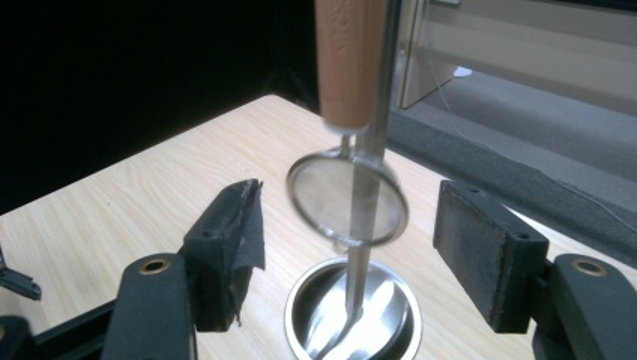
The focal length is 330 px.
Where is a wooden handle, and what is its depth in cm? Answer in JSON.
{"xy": [350, 18], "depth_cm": 12.2}
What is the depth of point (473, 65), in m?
1.623
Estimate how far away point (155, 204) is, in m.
0.484
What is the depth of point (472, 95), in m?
2.128
